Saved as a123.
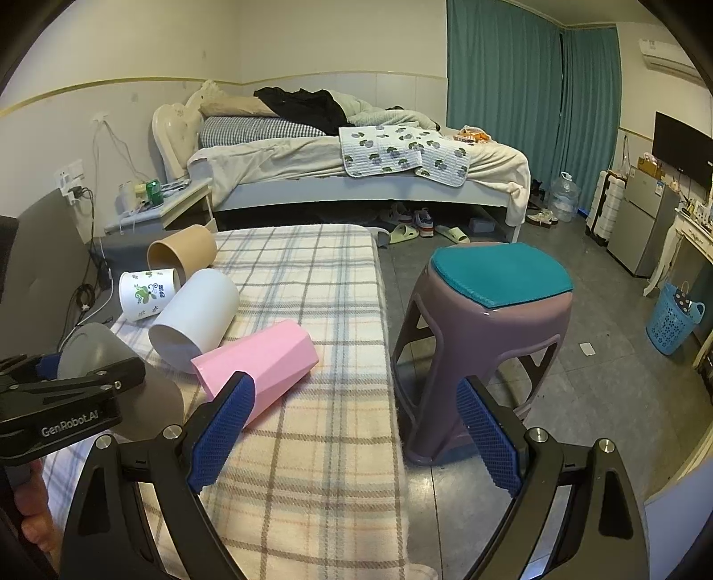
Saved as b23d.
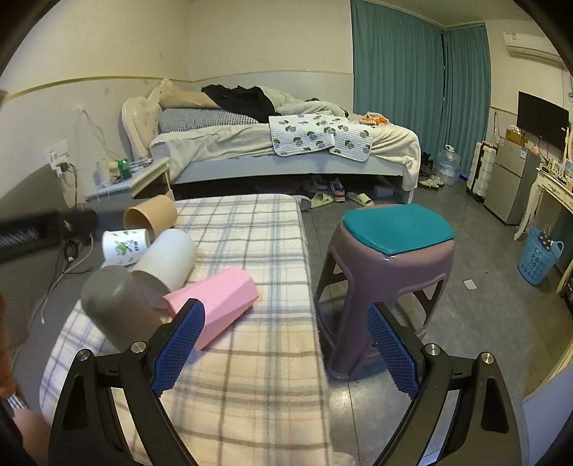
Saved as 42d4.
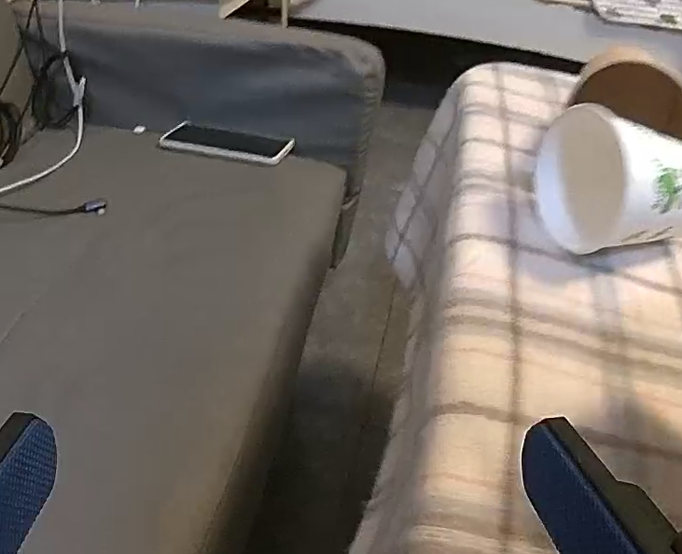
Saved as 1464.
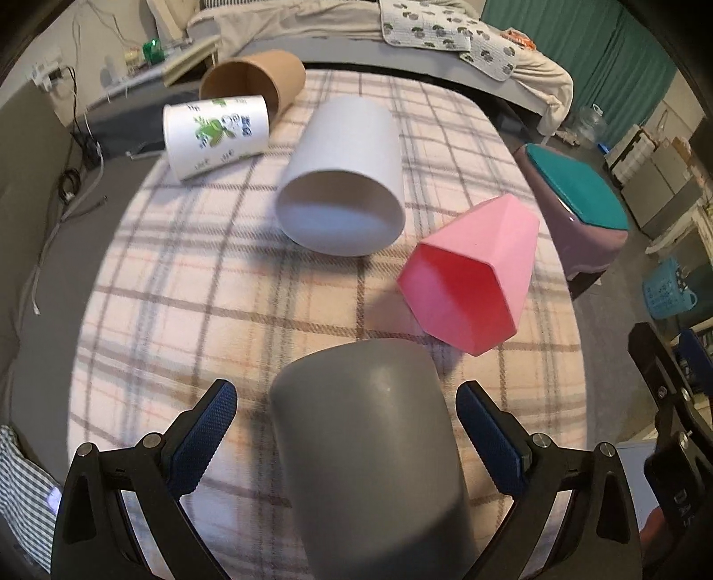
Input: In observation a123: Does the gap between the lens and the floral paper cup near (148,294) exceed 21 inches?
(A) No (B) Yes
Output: A
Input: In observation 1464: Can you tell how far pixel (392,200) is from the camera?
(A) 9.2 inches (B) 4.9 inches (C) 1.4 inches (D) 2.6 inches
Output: B
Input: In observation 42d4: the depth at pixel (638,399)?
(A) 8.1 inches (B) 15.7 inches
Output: A
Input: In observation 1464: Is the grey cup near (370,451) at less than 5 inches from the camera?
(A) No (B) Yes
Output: B
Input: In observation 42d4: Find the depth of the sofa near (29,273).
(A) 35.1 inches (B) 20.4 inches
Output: B
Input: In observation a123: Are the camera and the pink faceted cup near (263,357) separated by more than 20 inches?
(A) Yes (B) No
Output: B
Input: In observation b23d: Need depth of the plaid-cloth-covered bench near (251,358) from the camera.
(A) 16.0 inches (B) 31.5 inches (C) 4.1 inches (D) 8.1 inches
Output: D
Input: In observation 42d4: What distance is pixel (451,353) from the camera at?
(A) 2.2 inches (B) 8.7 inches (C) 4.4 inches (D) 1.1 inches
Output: B
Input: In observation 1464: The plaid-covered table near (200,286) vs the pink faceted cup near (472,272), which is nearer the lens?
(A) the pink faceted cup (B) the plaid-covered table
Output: A
